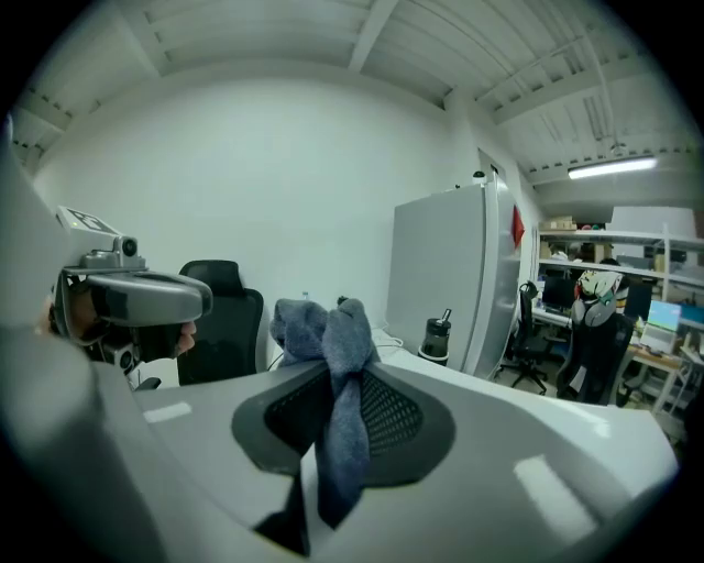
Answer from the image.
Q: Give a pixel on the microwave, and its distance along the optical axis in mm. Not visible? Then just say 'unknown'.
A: unknown
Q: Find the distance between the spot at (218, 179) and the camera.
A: The camera is 672 millimetres from the spot at (218, 179).
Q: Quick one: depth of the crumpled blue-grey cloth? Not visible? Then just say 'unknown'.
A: I'd say 100 millimetres.
